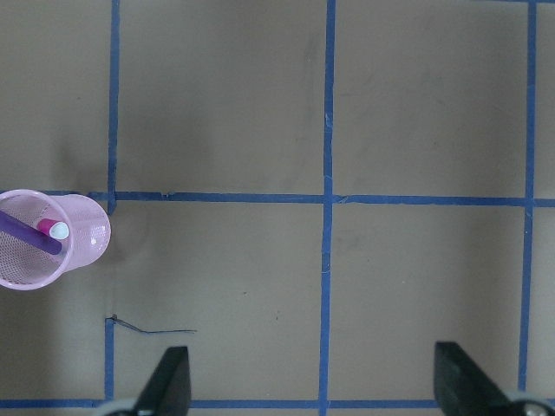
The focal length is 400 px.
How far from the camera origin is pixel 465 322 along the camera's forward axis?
47.7 centimetres

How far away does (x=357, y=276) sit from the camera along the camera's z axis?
471 mm

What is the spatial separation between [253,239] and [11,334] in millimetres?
296

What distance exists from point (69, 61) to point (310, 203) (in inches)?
12.44

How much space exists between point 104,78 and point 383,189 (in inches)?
13.51

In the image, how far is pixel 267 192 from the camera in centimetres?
46.5

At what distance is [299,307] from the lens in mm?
469

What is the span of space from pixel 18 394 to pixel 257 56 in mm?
476

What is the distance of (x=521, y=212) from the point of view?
476 millimetres

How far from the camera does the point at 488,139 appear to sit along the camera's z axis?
18.62 inches

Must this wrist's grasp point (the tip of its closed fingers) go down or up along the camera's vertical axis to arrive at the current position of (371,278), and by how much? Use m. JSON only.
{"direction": "down", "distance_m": 0.025}

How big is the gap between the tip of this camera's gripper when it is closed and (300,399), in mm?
353

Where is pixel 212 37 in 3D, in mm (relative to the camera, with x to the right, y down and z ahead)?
(-76, -194, 459)

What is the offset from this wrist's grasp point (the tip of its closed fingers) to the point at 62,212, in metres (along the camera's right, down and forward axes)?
(-0.207, -0.053, 0.201)

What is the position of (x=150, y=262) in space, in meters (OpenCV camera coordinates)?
(-0.147, 0.062, 0.462)

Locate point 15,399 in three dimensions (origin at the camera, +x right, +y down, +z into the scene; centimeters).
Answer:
(-30.4, 22.0, 46.0)

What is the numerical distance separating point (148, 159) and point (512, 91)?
16.95 inches

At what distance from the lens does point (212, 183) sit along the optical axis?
0.462 m

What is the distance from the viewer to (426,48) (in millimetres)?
468

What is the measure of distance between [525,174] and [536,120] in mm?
65

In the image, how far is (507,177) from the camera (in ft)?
1.558

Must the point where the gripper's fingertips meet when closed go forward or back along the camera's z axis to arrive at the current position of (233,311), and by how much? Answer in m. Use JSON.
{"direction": "forward", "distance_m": 0.306}
